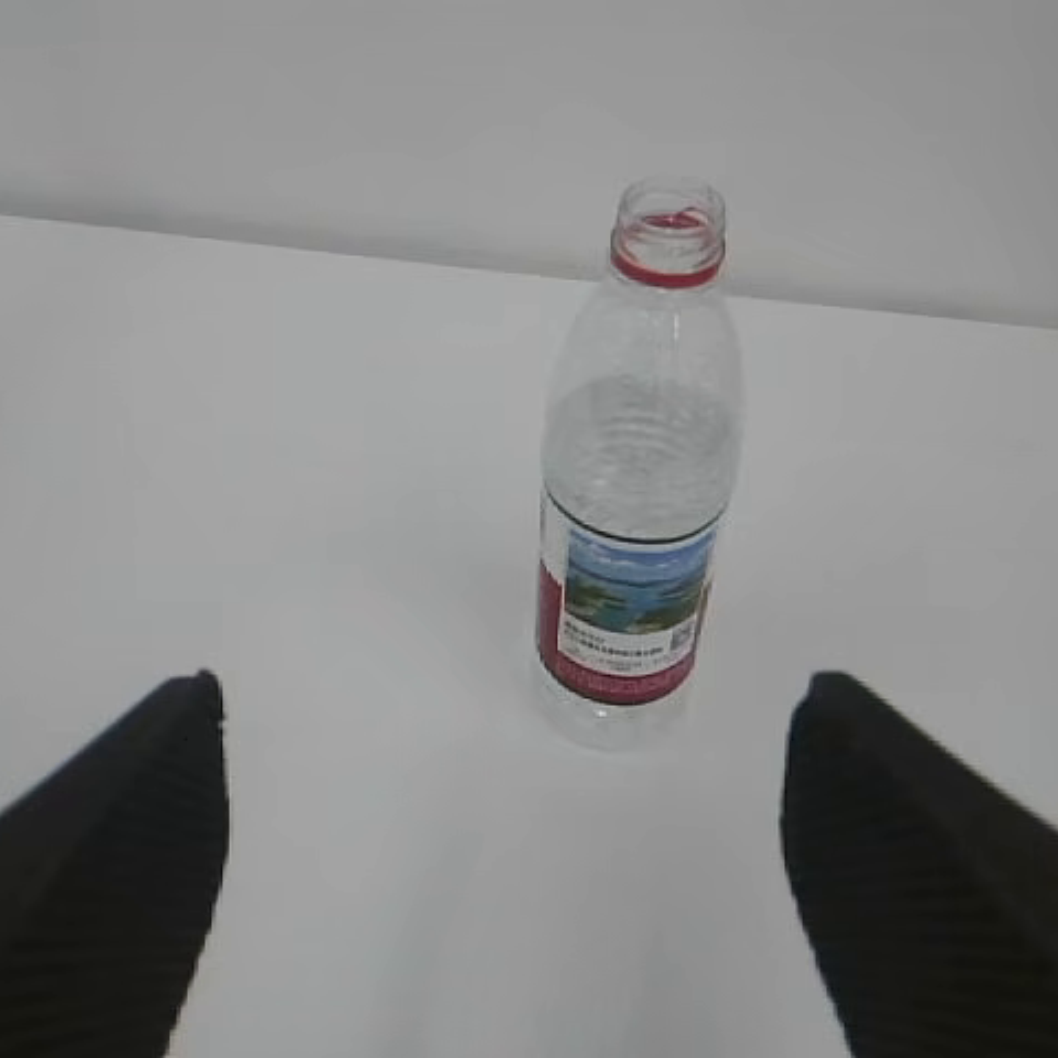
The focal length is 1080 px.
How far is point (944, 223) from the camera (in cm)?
60.4
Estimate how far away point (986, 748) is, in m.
0.43
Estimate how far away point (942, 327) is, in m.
0.62
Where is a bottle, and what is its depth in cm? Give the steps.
Pixel: (640, 461)
Edge pixels: (542, 460), (734, 467)
Apparent size = sqrt((734 - 542)^2 + (467 - 460)^2) = 192 px
Real size: about 5.9 cm
Depth = focal length * real size / apparent size = 1080 * 5.9 / 192 = 33.2 cm
